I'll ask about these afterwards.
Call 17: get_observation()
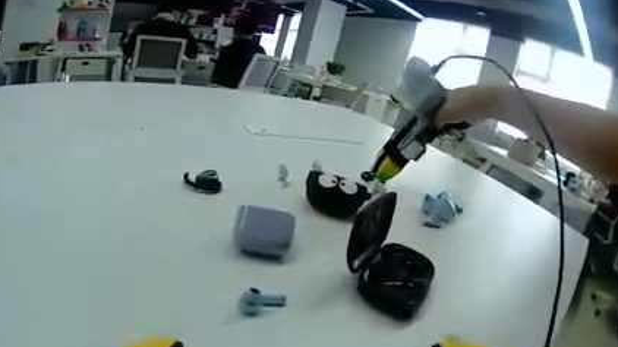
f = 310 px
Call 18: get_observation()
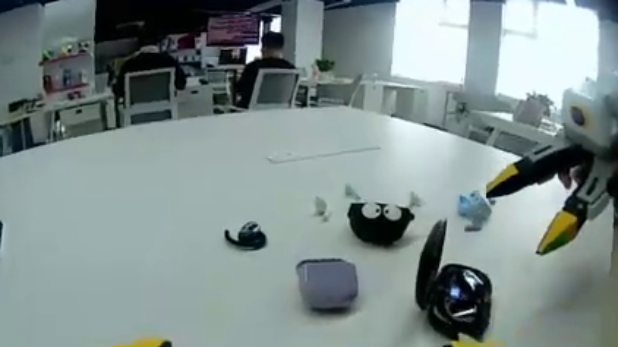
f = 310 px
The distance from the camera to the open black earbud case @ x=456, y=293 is 23.3 cm.
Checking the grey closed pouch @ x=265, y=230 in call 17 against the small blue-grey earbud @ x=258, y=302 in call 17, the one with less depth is the small blue-grey earbud.
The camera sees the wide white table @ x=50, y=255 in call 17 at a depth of 16.8 cm.
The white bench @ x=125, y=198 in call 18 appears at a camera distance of 41.0 cm.
